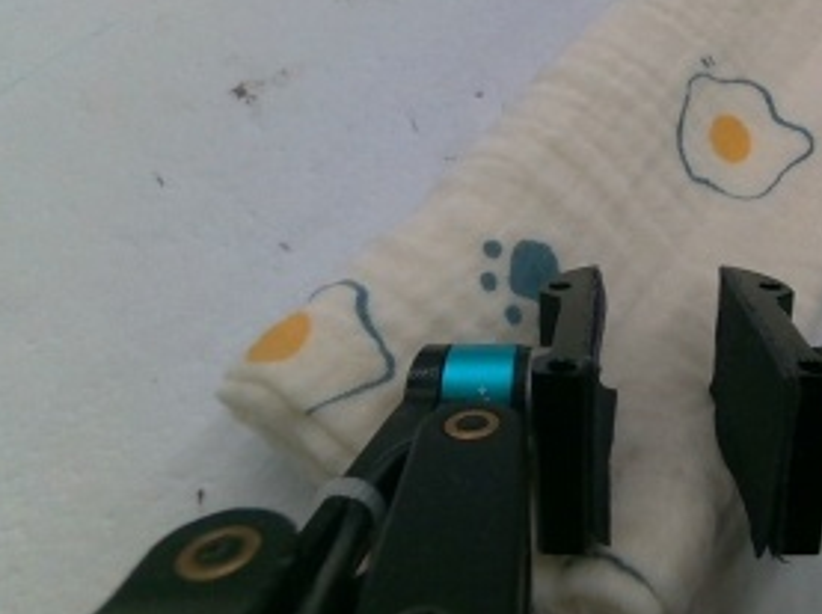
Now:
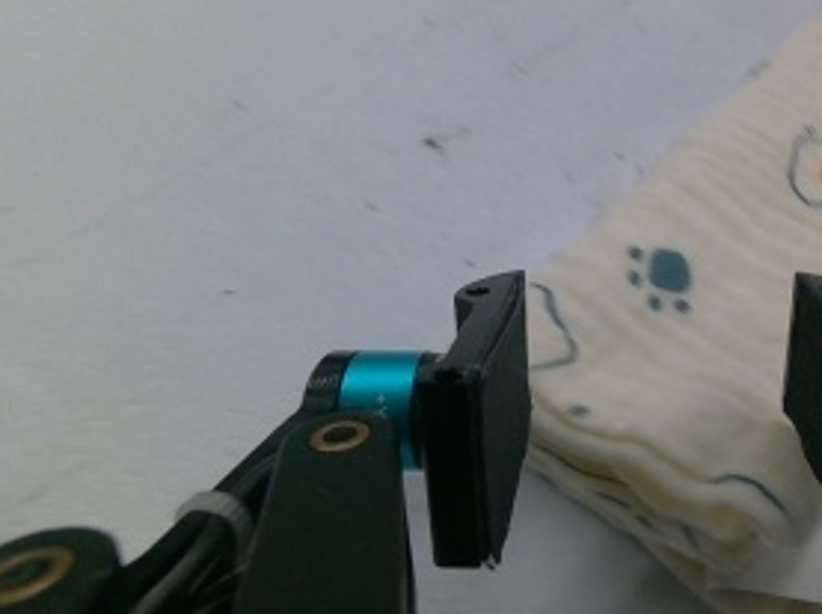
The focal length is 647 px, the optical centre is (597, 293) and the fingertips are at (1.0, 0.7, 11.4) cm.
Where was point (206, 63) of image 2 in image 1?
out of view
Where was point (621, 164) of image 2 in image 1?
[481, 104]
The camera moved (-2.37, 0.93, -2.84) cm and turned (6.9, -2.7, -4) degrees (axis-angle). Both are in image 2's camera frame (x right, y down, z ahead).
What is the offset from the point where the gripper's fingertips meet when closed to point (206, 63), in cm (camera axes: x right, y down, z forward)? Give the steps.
Same point in image 1: out of view, so can't triangulate
Depth ≈ 19.2 cm
Right of the camera = (x - centre x) × depth / focal length = (206 - 597) × 19.2 / 647 = -11.6 cm
Down from the camera = (y - centre y) × depth / focal length = (63 - 293) × 19.2 / 647 = -6.8 cm
Offset = (right, down, depth) - fingertips = (-11.6, -6.8, 19.2) - (1.0, 0.7, 11.4) = (-12.6, -7.5, 7.8) cm
Is that point where the fingertips would close? no
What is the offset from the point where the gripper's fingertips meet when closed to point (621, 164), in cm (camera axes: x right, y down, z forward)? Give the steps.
Same point in image 1: (481, 104)
Lens distortion: small
Without the rotation = (481, 104) rotated by (-6.9, 2.7, 4) degrees = (525, 181)
Disparity in x = 525 - 621 = -96 px
Pixels from centre = 525 - 597 = -72 px
Depth = (focal length × move right - pixels from centre × move ahead) / disparity = (647 × (-2.37) - (-72) × (-2.84)) / (-96) = (-1533.39 - 204.48) / (-96) = -1737.87 / (-96) = 18.1 cm
Right of the camera = (x - centre x) × depth / focal length = (621 - 597) × 18.1 / 647 = 0.7 cm
Down from the camera = (y - centre y) × depth / focal length = (164 - 293) × 18.1 / 647 = -3.6 cm
Offset = (right, down, depth) - fingertips = (0.7, -3.6, 18.1) - (1.0, 0.7, 11.4) = (-0.3, -4.3, 6.7) cm
Is that point where the fingertips would close? no
